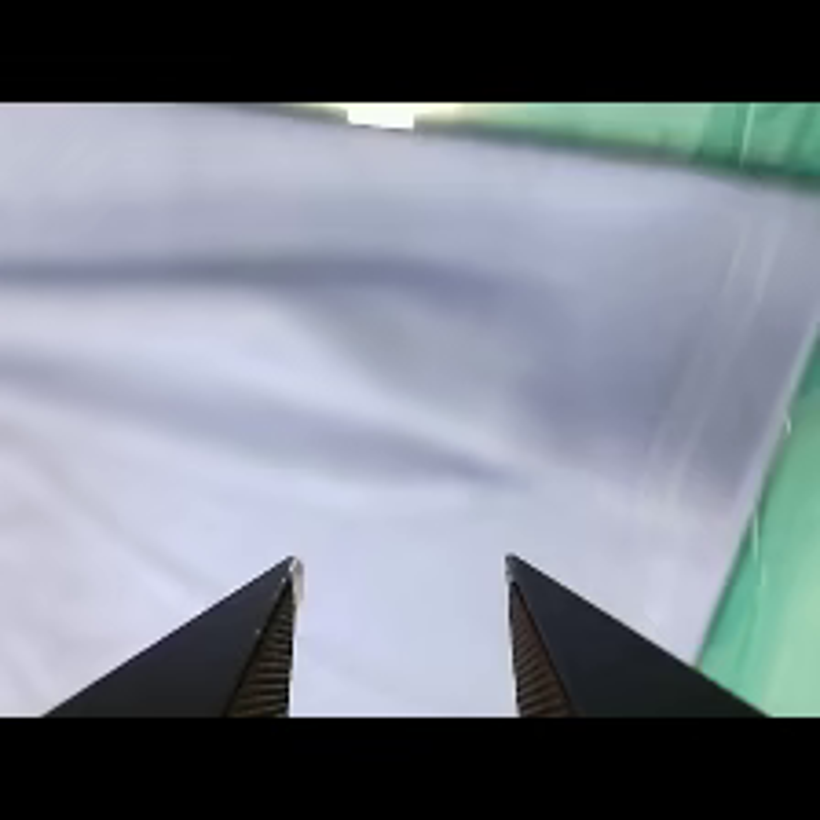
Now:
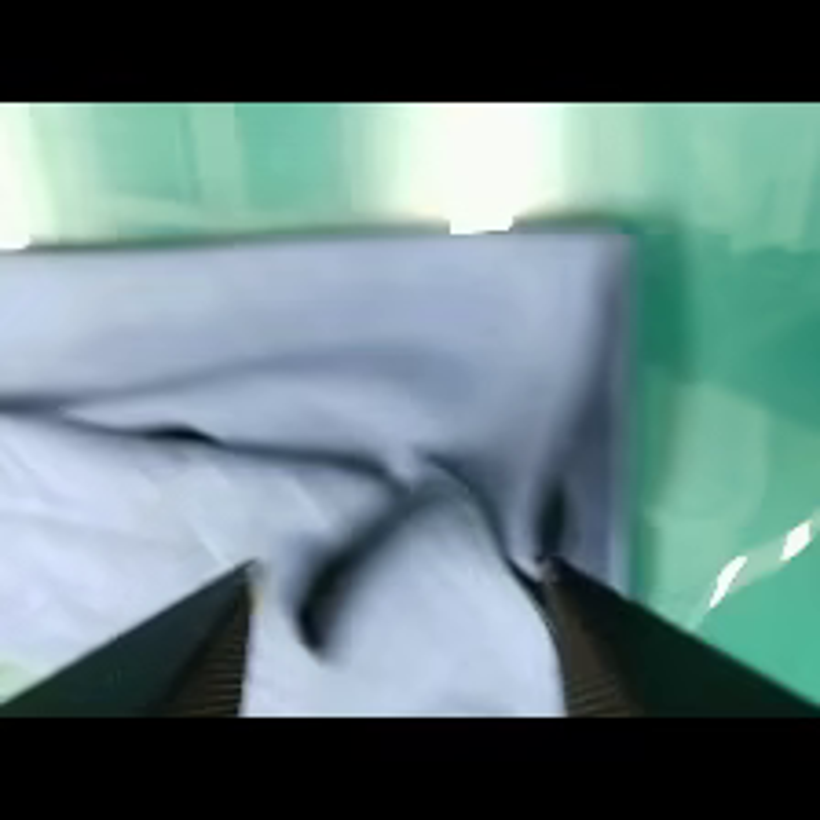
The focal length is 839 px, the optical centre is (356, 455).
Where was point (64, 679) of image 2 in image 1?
on the gripper
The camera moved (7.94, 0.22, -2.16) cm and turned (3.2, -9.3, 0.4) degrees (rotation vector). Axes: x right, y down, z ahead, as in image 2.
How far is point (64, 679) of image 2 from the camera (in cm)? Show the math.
In image 1: it moves with the camera, so can't triangulate
Estimated depth ~ 11.6 cm
